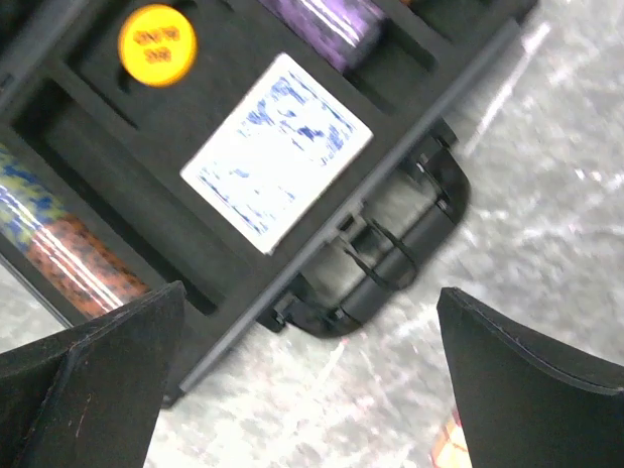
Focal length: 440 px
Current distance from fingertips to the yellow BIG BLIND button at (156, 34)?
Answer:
I'd put it at 213 mm.
